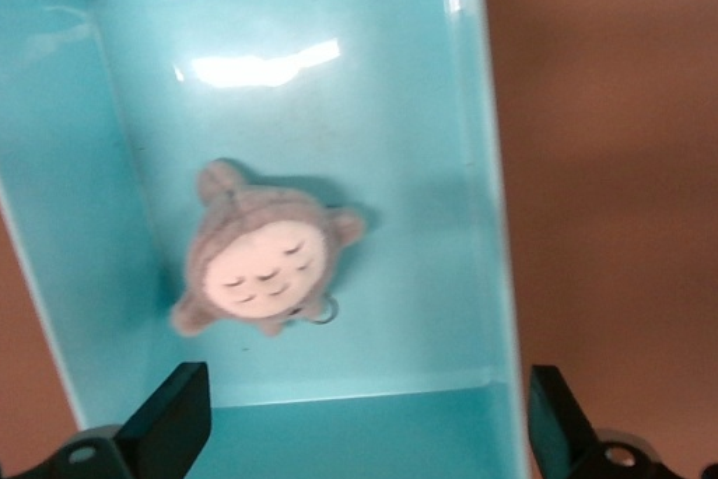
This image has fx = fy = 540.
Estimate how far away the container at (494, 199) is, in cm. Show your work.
Real span ~ 24.3 cm
Opposite edges: (11, 232), (501, 183)
Apparent span = sqrt((501 - 11)**2 + (232 - 183)**2) = 492 px
Distance from the camera = focal length * real span / apparent span = 540 * 24.3 / 492 = 26.7 cm
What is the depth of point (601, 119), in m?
0.330
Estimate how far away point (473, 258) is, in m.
0.358
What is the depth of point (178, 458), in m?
0.132
